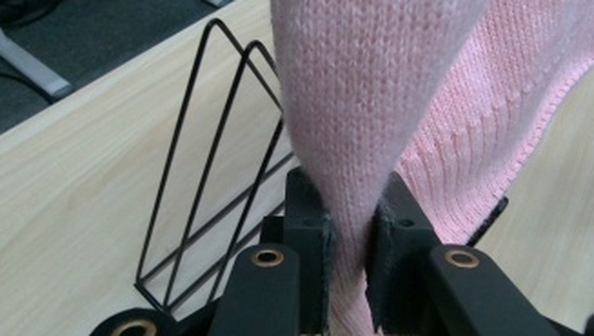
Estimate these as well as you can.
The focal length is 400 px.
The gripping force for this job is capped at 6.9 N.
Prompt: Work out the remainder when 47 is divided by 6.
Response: It is 5

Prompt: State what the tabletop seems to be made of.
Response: It seems to be made of light-coloured wood or a wood-look laminate.

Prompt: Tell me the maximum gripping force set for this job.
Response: The gripping force is capped at 6.9 N.

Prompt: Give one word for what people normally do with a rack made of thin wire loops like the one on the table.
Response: Holding

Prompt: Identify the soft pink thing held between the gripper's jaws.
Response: It is a piece of knitted fabric, possibly part of a garment.

Prompt: If you stretched a string from point (x=49, y=168) straight to the knit at (x=411, y=62), how long would it be (inches)? Leave out the unit.
Response: 14.6

